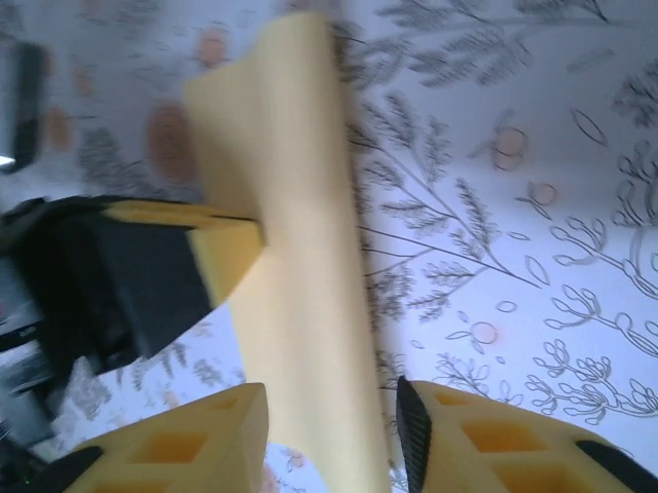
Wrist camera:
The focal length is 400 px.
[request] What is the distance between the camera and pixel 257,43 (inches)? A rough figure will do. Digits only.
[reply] 6
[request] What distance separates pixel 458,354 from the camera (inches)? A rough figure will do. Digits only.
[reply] 6
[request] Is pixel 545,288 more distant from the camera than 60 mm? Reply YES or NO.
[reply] YES
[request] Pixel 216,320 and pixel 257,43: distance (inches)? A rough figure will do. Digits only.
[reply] 6
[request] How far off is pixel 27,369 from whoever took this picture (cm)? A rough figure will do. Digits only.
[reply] 12
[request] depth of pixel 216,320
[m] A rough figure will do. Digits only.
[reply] 0.22
